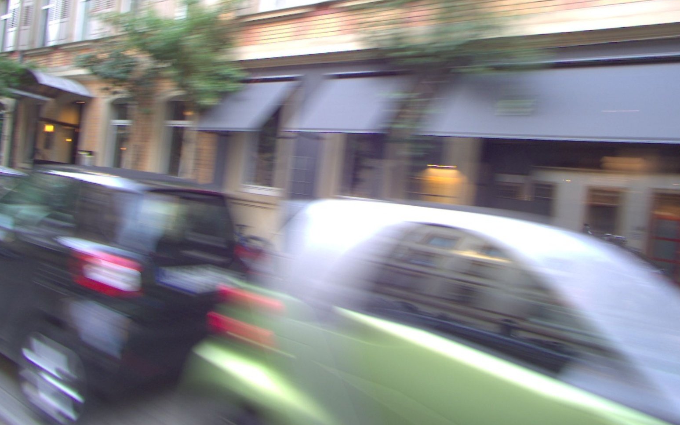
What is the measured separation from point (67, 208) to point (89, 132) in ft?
32.6

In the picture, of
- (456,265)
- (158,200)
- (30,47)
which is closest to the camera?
(456,265)

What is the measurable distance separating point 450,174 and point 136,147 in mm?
7172

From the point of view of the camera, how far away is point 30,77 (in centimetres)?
1127

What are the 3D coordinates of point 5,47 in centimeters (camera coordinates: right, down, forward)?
(-1143, -544, 1485)

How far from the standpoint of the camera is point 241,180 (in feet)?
27.9

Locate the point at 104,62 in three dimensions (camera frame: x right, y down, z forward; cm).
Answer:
(-524, -322, 967)

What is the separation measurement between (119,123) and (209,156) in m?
3.66

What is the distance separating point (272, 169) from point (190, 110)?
197cm

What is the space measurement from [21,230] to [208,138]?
5.95m

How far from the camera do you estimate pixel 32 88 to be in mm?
11787

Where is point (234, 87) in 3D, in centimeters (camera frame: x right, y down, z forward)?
(-187, -214, 768)

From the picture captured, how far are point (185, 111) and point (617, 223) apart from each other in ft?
33.1

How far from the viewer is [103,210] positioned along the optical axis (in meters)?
2.81

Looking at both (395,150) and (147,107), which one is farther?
(147,107)

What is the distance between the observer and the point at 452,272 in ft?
7.91

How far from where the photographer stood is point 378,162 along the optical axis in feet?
24.6

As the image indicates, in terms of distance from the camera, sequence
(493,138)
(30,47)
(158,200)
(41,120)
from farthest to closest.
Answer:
(30,47) → (41,120) → (493,138) → (158,200)

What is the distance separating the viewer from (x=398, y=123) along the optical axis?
6.04m

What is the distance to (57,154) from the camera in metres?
12.3

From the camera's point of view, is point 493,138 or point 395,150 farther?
point 395,150

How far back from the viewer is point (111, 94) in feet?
31.8

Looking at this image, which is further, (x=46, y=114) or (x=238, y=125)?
(x=46, y=114)
